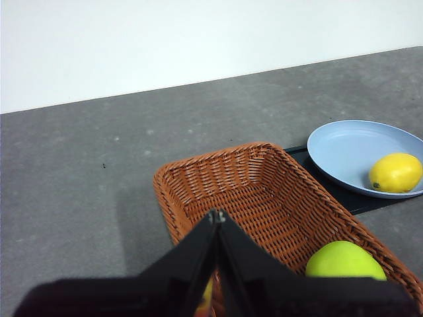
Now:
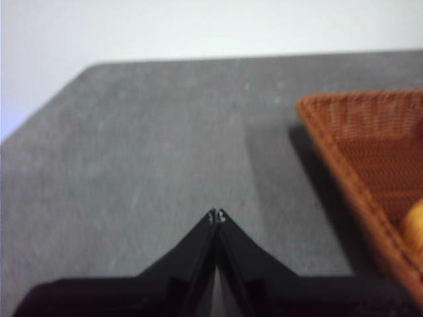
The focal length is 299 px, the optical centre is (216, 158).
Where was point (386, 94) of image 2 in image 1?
[231, 149]
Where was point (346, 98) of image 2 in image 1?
[199, 160]
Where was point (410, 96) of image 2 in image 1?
[249, 148]
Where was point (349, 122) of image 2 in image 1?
[204, 180]
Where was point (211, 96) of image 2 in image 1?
[80, 156]
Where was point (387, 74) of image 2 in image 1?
[242, 105]
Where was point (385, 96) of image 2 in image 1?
[230, 151]
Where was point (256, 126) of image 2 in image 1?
[127, 190]
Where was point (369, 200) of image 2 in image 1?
hidden
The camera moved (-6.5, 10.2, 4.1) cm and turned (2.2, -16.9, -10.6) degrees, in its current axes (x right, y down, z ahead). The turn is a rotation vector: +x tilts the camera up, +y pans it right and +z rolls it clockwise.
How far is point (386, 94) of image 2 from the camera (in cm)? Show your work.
Same point in image 1: (231, 149)
Lens distortion: small
Corrected for the turn = (231, 149) rotated by (-2.2, 16.9, 10.6) degrees = (323, 172)
Parallax in y = 172 - 94 = 78 px
Pixels from centre = 172 - 158 = 14 px
Depth = (focal length * move down - pixels from centre * move ahead) / parallax = (299 * 10.2 - 14 * 4.1) / 78 = (3049.8 - 57.4) / 78 = 2992.4 / 78 = 38.4 cm
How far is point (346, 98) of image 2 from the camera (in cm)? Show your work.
Same point in image 1: (199, 160)
Lens distortion: small
Corrected for the turn = (199, 160) rotated by (-2.2, 16.9, 10.6) degrees = (287, 177)
Parallax in y = 177 - 98 = 79 px
Pixels from centre = 177 - 158 = 19 px
Depth = (focal length * move down - pixels from centre * move ahead) / parallax = (299 * 10.2 - 19 * 4.1) / 79 = (3049.8 - 77.9) / 79 = 2971.9 / 79 = 37.6 cm
